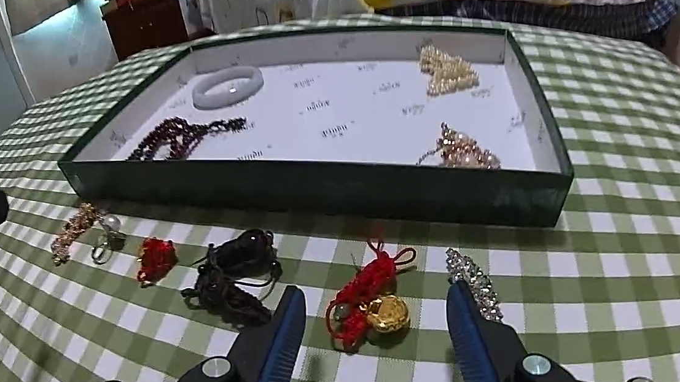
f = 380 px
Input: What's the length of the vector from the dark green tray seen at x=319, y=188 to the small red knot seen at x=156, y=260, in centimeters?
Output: Approximately 9.4 cm.
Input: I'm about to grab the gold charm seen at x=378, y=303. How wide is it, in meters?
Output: Approximately 0.017 m.
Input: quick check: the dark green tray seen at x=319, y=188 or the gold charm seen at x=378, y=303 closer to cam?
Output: The gold charm.
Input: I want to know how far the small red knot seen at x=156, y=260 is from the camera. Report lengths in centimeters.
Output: Approximately 16.9 cm.
